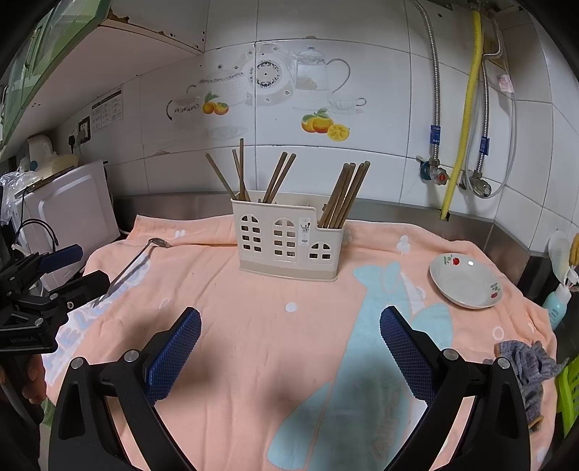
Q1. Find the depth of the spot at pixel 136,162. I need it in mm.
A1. 490 mm

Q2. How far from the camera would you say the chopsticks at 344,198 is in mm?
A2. 291 mm

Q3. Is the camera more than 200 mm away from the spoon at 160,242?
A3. Yep

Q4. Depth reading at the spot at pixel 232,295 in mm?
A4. 367 mm

